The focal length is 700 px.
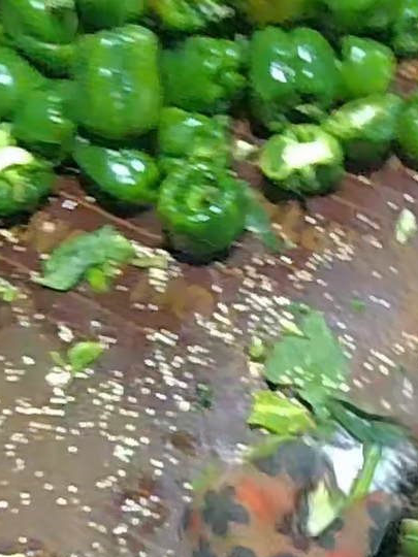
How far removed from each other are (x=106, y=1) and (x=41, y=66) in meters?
0.08

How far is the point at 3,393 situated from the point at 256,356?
185 mm

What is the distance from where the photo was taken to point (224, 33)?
558mm

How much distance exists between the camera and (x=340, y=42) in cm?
56.1

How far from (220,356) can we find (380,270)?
13.9 centimetres

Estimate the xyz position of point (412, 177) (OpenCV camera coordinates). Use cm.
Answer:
(16.6, -8.2, 55.9)

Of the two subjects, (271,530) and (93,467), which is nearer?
(271,530)

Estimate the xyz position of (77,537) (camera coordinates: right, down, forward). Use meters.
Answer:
(-0.085, 0.171, 0.474)

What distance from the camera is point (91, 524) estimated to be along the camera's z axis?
1.563 feet

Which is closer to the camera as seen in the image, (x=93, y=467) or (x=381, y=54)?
(x=93, y=467)

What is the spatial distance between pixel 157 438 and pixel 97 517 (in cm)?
6.3

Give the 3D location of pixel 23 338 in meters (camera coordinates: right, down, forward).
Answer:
(-0.138, 0.045, 0.541)

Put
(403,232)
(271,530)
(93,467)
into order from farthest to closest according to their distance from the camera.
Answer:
(403,232) → (93,467) → (271,530)

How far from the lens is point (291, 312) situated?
522 mm

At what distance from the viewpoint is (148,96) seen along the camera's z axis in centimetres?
53.4

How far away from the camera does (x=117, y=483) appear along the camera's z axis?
1.589ft

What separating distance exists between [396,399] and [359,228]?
139 millimetres

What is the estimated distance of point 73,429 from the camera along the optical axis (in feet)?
1.66

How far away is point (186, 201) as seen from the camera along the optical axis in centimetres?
52.3

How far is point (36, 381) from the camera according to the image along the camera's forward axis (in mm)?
525

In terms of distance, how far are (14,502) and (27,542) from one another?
0.03m

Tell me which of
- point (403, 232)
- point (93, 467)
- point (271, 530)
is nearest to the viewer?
point (271, 530)
